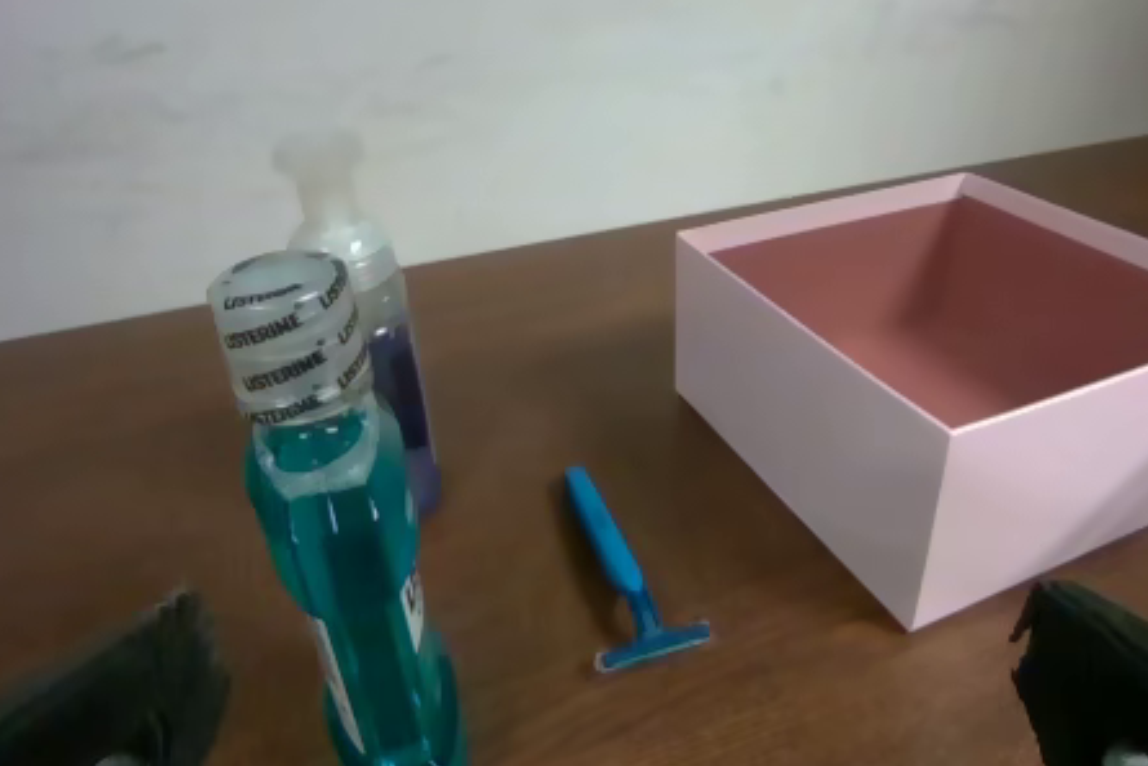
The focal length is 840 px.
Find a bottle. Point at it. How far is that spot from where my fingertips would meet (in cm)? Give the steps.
Where the fingertips would meet: pixel (620, 629), depth ~ 9.5 cm
Bottle: pixel (331, 499), depth ~ 18.9 cm
Forward = object depth - fingertip depth = 18.9 - 9.5 = 9.4 cm
Right of the fingertips ~ -6.6 cm
Down from the fingertips ~ 0.4 cm
Total distance = sqrt(forward**2 + right**2 + down**2) = sqrt(9.4**2 + (-6.6)**2 + 0.4**2) = 11.5 cm
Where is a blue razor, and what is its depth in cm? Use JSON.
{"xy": [659, 640], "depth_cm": 30.6}
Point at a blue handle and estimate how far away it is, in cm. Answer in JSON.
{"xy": [612, 550], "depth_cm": 33.1}
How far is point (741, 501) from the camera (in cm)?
37.7
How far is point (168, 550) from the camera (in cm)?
35.8
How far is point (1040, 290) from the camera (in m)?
0.448
